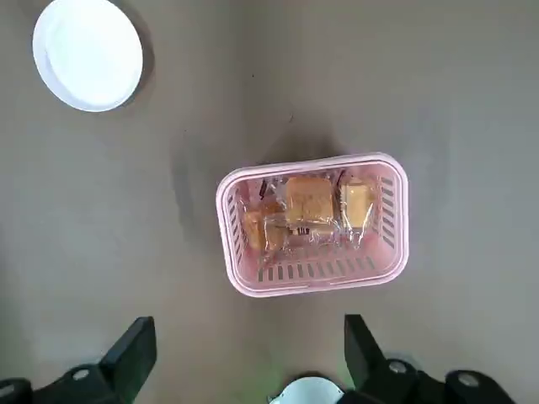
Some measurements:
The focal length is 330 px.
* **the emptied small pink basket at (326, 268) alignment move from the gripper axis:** Right by 9.8 cm, then down by 9.6 cm.
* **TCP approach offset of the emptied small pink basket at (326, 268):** 37.1 cm.
